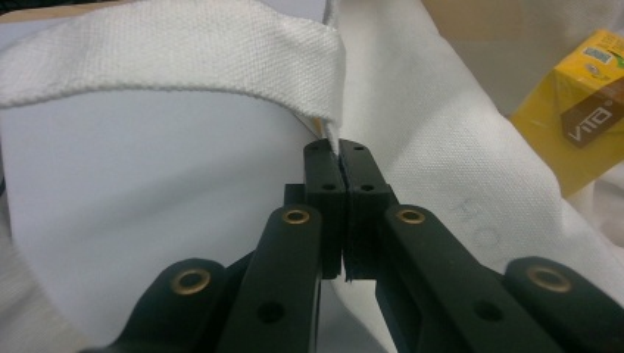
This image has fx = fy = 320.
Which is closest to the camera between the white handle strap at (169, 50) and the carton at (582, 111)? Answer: The white handle strap is nearer.
